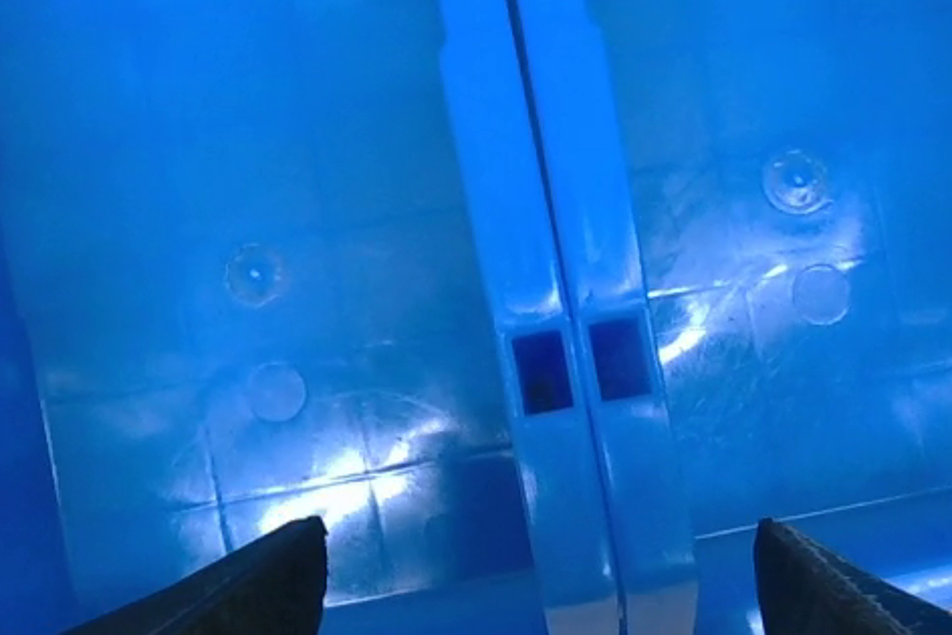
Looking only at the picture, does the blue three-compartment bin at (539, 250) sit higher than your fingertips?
yes

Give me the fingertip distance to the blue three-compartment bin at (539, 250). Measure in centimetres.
6

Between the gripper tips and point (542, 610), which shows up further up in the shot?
the gripper tips

